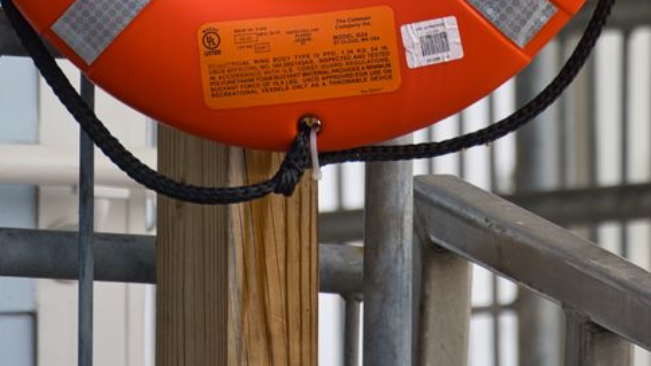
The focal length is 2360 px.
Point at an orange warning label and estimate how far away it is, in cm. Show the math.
Position in the image: (298, 58)
Edges: (202, 67), (396, 47)
Apparent size = sqrt((396 - 202)^2 + (67 - 47)^2) = 195 px
Physical size: about 17.4 cm
Distance from the camera = focal length * physical size / apparent size = 2360 * 17.4 / 195 = 210.6 cm
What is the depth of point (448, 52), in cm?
210.2
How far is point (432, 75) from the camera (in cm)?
210.0
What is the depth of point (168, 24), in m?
2.084
